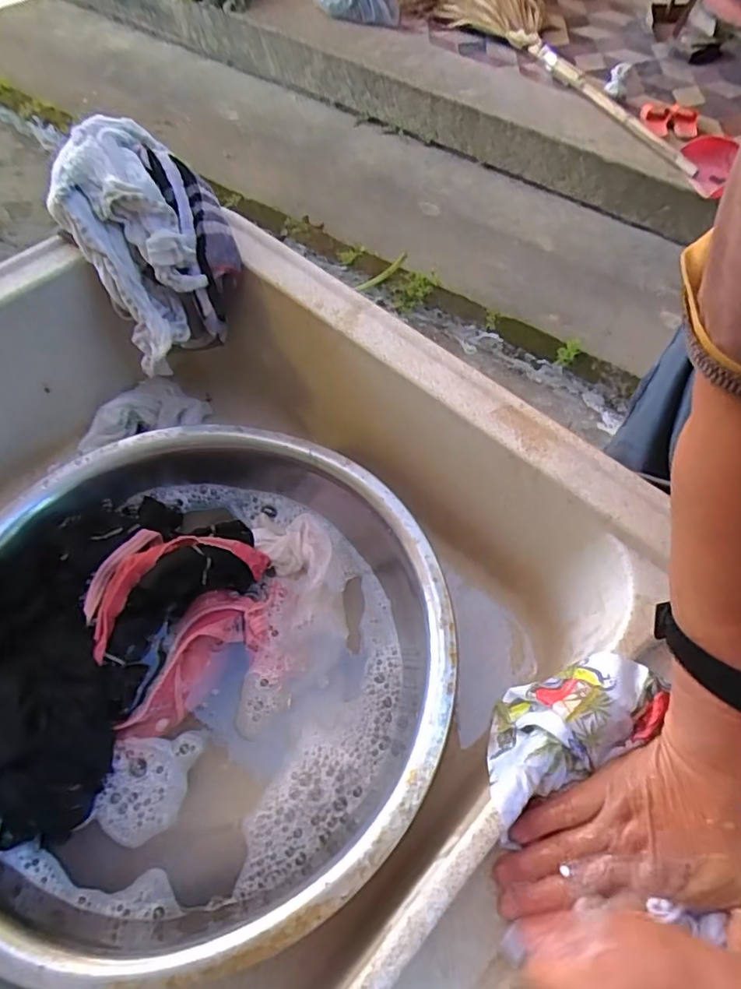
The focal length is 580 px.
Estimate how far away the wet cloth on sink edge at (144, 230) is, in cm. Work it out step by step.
Edges: (86, 118), (220, 343)
Real span ≈ 24.5 cm
Span in pixels = √((220 − 86)² + (343 − 118)²) = 262 px
Depth = focal length × real span / span in pixels = 580 × 24.5 / 262 = 54.2 cm
